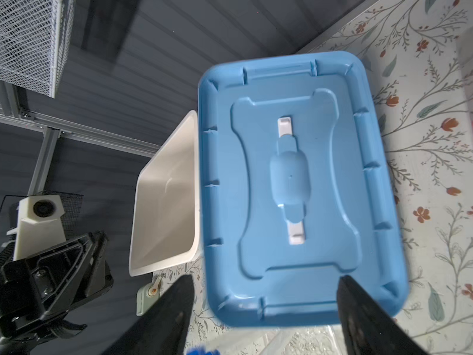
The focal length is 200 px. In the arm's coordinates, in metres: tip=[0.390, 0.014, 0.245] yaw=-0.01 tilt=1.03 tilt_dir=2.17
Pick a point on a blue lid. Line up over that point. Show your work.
Blue lid: at (316, 196)
Where the gripper would land: (373, 260)
Offset right in the picture ≈ -0.040 m
Offset up in the picture ≈ 0.065 m
Picture right, in the arm's axes = (cos(yaw), sin(yaw)) = (cos(-0.01), sin(-0.01)) = (1.000, -0.010)
Picture up, in the arm's axes = (-sin(yaw), cos(yaw)) = (0.010, 1.000)
Move = offset right × picture right + offset up × picture up = -0.040 × (1.000, -0.010) + 0.065 × (0.010, 1.000) = (-0.039, 0.065) m
New position = tip + move = (0.390, 0.014) + (-0.039, 0.065) = (0.351, 0.079) m
Distance to move = √((-0.039)² + 0.065²) = 0.076 m
Lined up to begin with (within 0.02 m)? 0.076 ≥ 0.02, so no
